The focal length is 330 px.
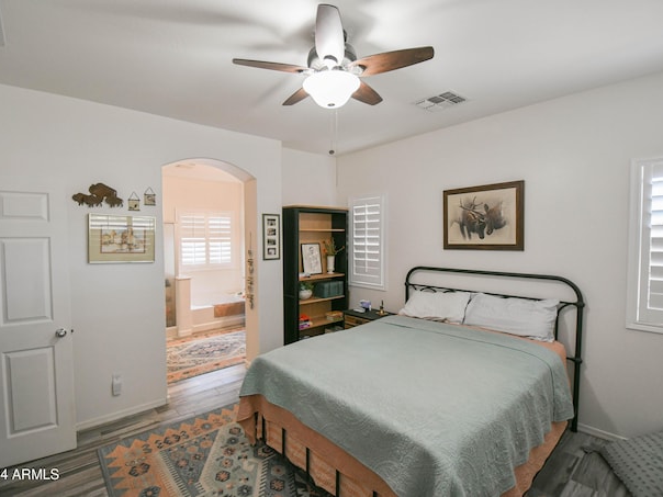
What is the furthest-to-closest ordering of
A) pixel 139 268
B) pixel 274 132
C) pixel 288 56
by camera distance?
pixel 274 132
pixel 139 268
pixel 288 56

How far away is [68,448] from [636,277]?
14.9 feet

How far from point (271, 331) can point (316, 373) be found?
6.51 feet

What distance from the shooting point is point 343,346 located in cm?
265

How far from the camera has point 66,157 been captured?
2.73 meters

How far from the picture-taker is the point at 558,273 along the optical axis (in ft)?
9.48

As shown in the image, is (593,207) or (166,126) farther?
(166,126)

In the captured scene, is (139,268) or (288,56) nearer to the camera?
(288,56)

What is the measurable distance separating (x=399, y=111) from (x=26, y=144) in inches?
122

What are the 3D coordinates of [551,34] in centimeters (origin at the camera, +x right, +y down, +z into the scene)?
(127, -124, 193)

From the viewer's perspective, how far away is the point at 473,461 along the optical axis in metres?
1.49

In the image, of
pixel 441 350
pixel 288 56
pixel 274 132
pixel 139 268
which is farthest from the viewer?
pixel 274 132

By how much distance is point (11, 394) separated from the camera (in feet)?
7.91

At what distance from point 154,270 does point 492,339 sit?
10.2 ft

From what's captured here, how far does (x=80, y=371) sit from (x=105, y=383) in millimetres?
240

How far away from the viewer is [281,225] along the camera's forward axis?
4105 mm

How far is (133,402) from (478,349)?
3111 millimetres

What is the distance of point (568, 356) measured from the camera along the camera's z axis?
282 cm

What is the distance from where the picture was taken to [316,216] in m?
4.65

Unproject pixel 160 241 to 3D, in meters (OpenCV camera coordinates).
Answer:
(-1.67, -0.06, 3.21)

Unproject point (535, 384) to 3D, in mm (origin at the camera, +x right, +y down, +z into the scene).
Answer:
(1280, 856, 2102)

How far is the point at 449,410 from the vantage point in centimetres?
169

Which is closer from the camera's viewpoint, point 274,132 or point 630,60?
point 630,60
